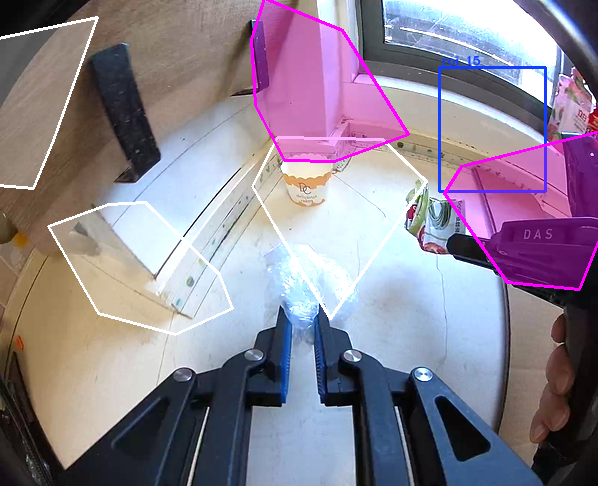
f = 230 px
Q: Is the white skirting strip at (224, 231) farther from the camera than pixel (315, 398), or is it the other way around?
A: white skirting strip at (224, 231)
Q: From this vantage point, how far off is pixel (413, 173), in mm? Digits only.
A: 295
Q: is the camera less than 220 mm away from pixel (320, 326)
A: Yes.
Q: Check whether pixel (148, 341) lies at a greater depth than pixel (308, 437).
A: Yes.
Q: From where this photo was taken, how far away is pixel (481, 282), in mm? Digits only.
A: 182
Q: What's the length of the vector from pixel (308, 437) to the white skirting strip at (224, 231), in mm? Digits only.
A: 215
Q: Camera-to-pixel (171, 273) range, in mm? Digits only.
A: 184
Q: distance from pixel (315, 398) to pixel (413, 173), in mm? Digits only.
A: 312
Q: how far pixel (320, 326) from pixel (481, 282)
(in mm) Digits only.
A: 198
